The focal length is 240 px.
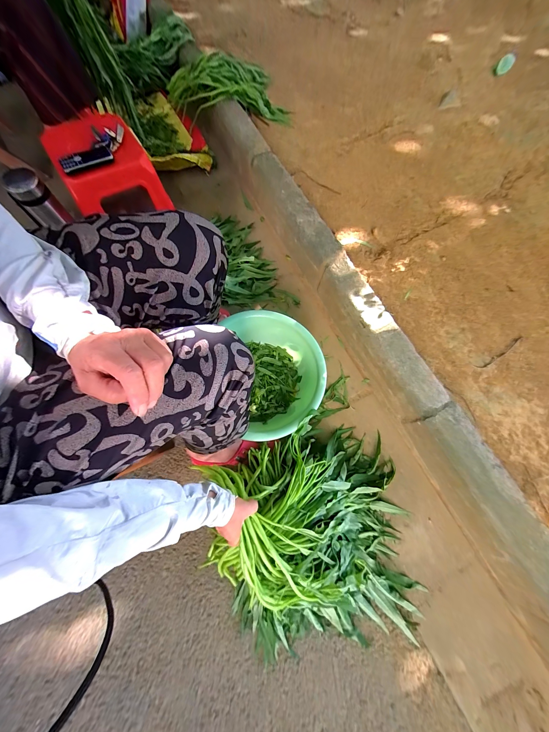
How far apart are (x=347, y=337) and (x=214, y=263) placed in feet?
1.699

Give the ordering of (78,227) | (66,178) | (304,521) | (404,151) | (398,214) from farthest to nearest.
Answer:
(404,151) > (398,214) > (66,178) > (304,521) > (78,227)

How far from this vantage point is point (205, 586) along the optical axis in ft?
1.873

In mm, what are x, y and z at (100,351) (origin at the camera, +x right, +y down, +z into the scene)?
(-159, -14, 219)

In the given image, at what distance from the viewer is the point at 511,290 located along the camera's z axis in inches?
31.76

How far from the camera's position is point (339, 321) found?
2.522ft

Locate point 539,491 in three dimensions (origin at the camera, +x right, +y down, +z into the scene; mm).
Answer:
(683, 322, 616)

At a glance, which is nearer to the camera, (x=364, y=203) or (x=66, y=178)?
(x=66, y=178)

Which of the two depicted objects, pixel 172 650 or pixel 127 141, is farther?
pixel 127 141

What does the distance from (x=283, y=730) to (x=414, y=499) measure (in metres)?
0.560

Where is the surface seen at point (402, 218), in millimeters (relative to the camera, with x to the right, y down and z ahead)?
(463, -533, 864)

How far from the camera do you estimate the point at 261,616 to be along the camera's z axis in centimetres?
55.4

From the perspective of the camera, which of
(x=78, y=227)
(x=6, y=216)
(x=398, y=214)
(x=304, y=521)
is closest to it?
(x=6, y=216)

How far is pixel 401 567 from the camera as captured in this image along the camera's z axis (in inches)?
23.78

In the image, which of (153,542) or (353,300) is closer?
(153,542)

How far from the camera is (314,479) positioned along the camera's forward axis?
581 millimetres

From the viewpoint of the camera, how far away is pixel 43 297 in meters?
0.252

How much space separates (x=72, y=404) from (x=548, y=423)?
107.6 cm

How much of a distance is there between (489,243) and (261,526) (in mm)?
1176

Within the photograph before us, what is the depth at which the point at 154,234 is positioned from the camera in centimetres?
32.6

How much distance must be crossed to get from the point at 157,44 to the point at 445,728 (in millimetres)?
2304

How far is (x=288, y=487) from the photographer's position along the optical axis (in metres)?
0.544

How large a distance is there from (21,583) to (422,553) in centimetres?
78.6
